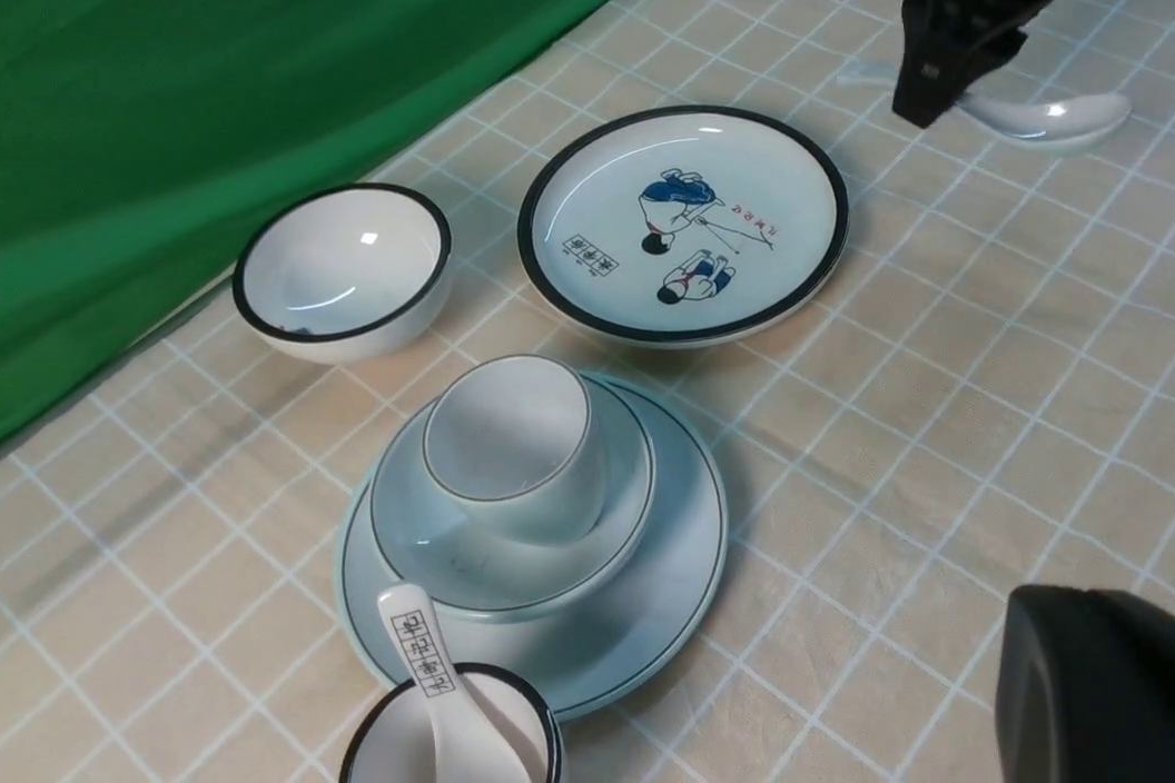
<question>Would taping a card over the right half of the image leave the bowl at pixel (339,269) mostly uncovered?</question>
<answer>Yes</answer>
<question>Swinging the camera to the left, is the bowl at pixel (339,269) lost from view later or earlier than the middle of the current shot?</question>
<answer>Later</answer>
